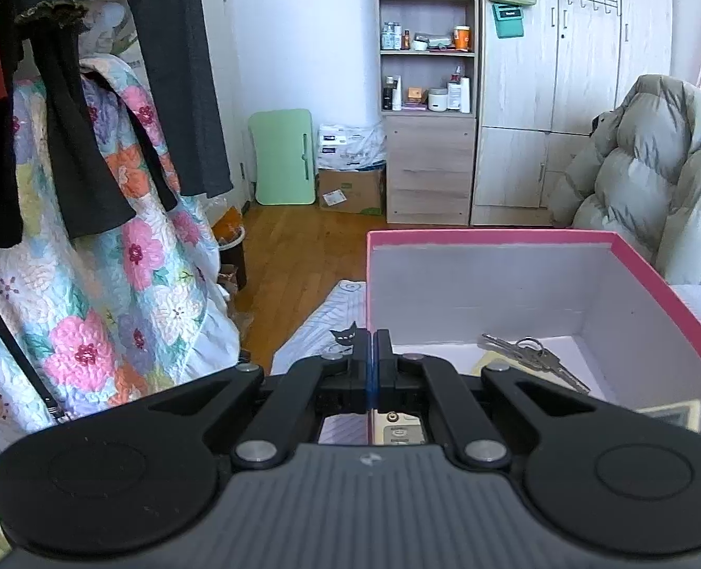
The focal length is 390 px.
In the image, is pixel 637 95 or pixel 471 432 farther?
pixel 637 95

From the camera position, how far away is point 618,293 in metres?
0.258

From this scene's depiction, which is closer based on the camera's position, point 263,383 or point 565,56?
point 263,383

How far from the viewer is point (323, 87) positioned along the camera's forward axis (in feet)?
6.602

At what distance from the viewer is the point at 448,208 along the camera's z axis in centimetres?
202.9

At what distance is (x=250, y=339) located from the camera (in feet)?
4.668

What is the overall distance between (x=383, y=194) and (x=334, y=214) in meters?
0.313

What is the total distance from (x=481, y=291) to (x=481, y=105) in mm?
1705

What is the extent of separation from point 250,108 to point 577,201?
1866 mm

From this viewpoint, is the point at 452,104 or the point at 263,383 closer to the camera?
the point at 263,383

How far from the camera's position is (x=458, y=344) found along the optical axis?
1.064 feet

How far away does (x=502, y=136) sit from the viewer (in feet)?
5.696

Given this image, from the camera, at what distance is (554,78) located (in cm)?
152.1

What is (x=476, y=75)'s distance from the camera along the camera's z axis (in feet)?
5.281

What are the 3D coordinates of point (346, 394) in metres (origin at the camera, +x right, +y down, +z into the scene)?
(-0.001, 0.028, 0.097)

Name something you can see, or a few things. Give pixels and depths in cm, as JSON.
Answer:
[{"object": "floral quilt", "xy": [102, 290], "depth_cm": 71.3}, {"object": "puffy grey jacket", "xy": [667, 186], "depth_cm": 71.9}, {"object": "pink box", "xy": [494, 235], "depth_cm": 26.7}]

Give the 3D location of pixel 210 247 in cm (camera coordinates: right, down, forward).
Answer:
(-41.6, -10.4, 110.8)

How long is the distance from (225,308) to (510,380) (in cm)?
114.1
